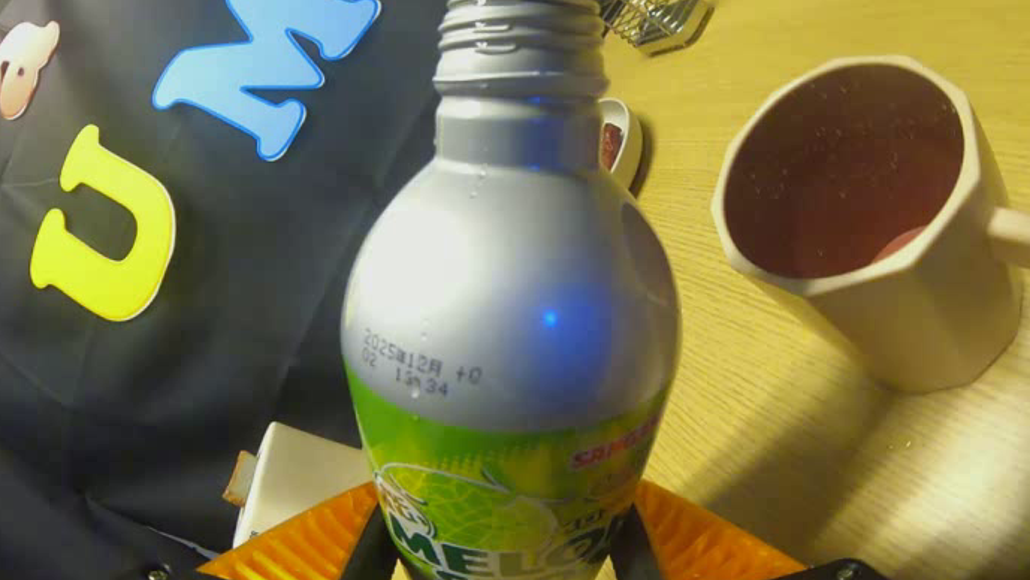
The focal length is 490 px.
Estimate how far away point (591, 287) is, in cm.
7.4
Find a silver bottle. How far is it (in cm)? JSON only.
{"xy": [507, 331], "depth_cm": 7.2}
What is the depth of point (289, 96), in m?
0.669
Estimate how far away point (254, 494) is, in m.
0.381
